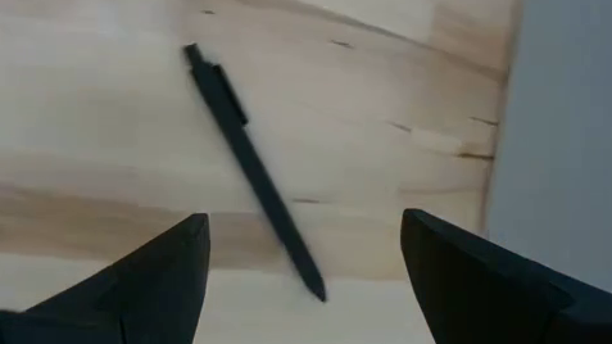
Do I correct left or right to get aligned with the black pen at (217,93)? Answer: left
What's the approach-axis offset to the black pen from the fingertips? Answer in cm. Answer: 8 cm
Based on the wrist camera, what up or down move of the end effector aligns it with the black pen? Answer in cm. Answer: up 2 cm
